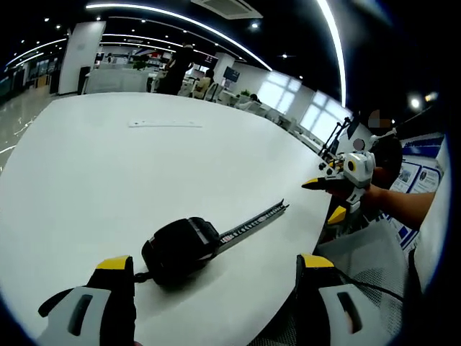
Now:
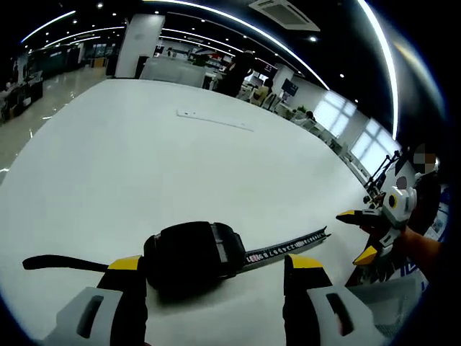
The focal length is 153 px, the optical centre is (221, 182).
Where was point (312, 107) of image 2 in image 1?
[256, 89]
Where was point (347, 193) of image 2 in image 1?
[302, 164]
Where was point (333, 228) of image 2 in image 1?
[291, 199]
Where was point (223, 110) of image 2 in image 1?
[170, 111]
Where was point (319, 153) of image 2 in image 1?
[269, 133]
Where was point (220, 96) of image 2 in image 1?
[166, 97]
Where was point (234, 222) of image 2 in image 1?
[203, 212]
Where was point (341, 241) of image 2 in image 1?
[304, 208]
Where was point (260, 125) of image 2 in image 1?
[206, 119]
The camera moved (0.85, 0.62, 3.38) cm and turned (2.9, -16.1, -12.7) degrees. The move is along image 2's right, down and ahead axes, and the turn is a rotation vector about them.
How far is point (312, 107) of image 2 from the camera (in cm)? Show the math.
In image 1: (256, 89)
Lens distortion: too large to triangulate
Depth by eye ≈ 471.1 cm
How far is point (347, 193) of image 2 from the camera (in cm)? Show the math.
In image 1: (302, 164)
Lens distortion: too large to triangulate
Depth by eye ≈ 53.4 cm
